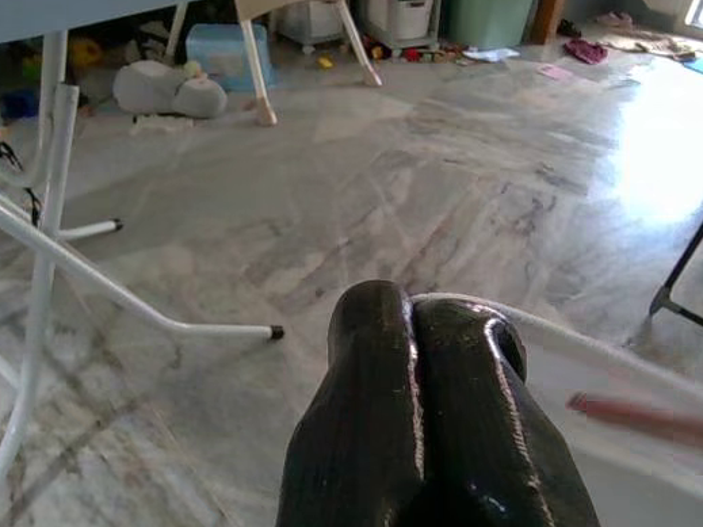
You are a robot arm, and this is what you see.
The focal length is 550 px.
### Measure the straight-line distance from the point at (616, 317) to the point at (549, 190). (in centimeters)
Somewhere around 51.8 cm.

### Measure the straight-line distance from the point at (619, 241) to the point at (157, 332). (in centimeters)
Somewhere around 116.0 cm.

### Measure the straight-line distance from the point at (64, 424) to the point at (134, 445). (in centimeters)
Somewhere around 13.6 cm.

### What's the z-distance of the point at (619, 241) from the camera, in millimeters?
Roughly 1434 mm.

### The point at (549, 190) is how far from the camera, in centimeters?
The depth is 160.6 cm.

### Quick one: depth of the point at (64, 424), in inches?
38.1 in or so.

